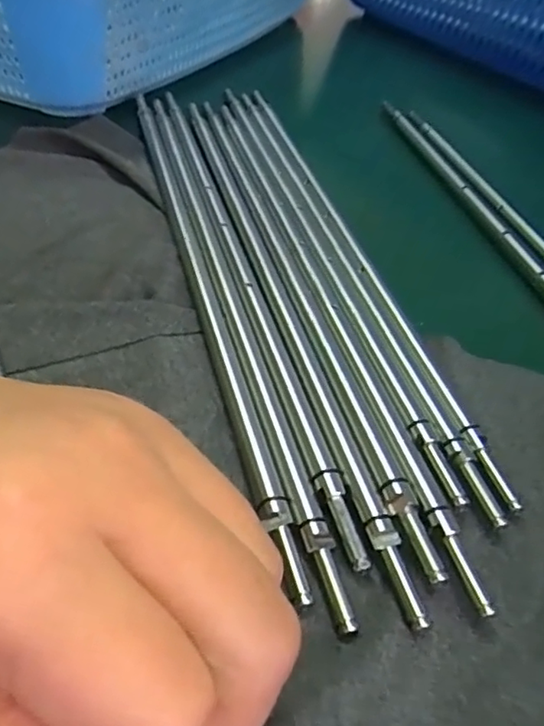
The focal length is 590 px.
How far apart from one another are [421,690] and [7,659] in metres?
0.090

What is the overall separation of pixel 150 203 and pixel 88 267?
0.052 metres

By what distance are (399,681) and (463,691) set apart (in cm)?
1.6

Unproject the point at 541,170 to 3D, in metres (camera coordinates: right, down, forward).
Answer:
(0.180, -0.129, 0.394)

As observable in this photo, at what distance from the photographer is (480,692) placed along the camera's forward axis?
5.19 inches

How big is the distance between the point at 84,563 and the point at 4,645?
0.046 feet

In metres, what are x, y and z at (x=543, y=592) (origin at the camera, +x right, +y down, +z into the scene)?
(0.069, 0.059, 0.151)

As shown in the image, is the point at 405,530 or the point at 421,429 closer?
the point at 405,530

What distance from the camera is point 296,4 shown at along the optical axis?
446mm

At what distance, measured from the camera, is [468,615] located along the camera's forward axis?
142 mm

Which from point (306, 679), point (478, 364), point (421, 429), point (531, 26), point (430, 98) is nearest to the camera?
point (306, 679)

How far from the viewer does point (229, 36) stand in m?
0.390

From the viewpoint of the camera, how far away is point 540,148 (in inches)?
15.04

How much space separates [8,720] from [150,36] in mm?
310

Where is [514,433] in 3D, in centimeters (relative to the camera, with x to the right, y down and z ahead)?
(7.6, 2.2, 18.5)

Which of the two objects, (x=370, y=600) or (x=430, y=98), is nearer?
(x=370, y=600)

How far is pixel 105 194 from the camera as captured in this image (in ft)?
0.851

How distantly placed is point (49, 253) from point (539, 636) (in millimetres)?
200

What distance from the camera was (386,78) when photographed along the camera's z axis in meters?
0.455

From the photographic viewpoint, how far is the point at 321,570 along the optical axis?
143 mm

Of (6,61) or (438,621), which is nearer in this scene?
(438,621)

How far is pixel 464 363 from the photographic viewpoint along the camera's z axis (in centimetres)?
20.3

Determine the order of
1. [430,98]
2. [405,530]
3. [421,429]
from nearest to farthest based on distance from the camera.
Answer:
[405,530] → [421,429] → [430,98]
